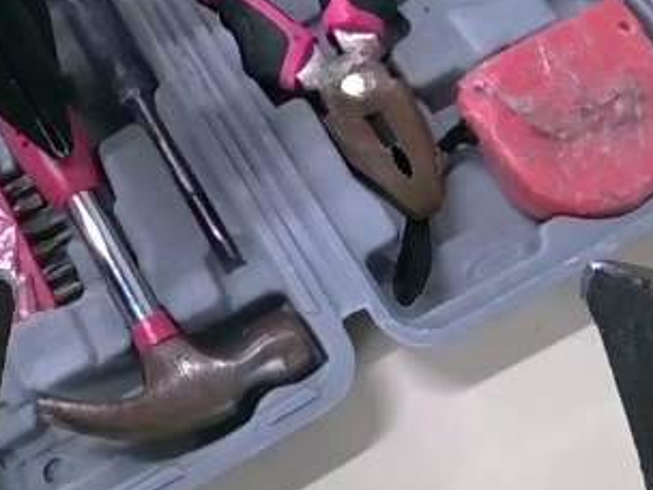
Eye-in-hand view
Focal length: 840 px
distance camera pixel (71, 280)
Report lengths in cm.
It's roughly 24.7 centimetres from the lens.
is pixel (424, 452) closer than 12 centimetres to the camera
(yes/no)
No
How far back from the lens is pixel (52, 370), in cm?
Close to 23.3 centimetres.
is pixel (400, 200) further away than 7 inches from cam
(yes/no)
Yes
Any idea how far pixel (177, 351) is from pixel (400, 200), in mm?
roughly 76 millimetres
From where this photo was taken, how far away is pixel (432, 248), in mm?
It's roughly 247 millimetres from the lens.
